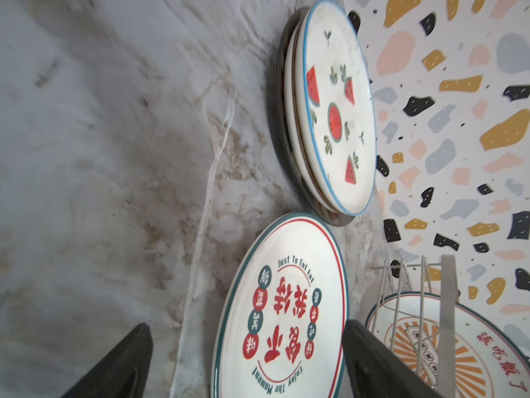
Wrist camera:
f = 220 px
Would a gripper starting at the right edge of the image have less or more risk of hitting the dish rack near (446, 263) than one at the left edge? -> More.
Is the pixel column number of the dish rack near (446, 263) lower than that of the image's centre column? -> No.
